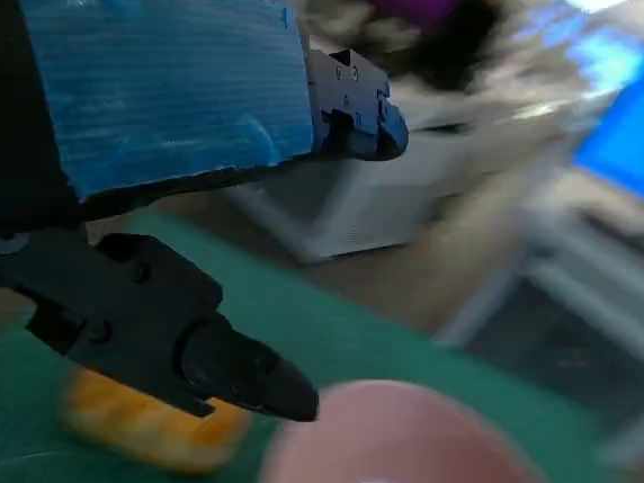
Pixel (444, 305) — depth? 74.0 inches
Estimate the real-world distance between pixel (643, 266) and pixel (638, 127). 12.6 inches
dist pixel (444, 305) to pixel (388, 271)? 10.7 inches
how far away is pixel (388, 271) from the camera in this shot 74.9 inches
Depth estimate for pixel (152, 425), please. 10.4 inches
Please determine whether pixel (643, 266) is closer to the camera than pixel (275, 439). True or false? false
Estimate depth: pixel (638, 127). 38.7 inches
